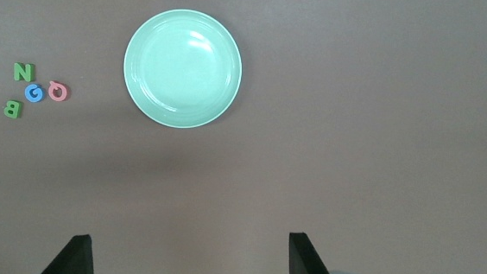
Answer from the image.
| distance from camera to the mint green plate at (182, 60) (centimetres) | 58.1 |
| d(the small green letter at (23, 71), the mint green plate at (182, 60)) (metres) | 0.281 |
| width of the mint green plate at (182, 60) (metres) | 0.197 |
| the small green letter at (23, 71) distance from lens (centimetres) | 58.4 |
